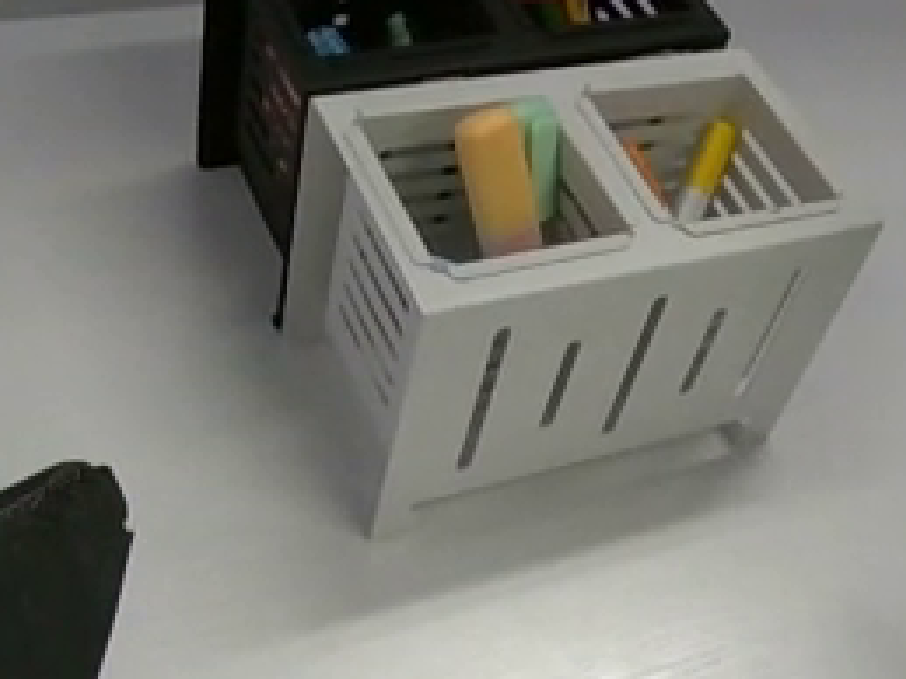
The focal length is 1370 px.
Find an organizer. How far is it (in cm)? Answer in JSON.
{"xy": [631, 334], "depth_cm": 49.0}
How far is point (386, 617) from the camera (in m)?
0.50
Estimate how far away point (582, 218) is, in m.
0.50
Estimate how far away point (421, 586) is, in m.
0.51
